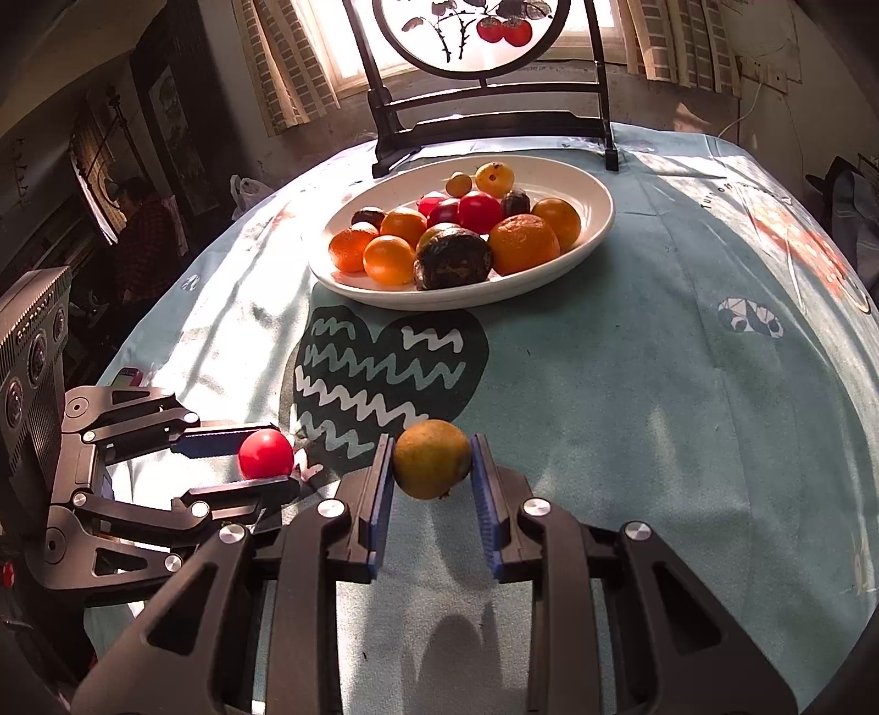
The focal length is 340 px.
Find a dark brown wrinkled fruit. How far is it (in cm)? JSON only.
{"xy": [456, 257], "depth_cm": 17.6}
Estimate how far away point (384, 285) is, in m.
0.232
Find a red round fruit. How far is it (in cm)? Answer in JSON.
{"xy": [267, 452], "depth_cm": 13.9}
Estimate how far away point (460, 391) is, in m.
0.177
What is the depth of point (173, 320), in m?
0.338
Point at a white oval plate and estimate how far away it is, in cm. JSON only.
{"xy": [538, 177], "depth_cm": 29.4}
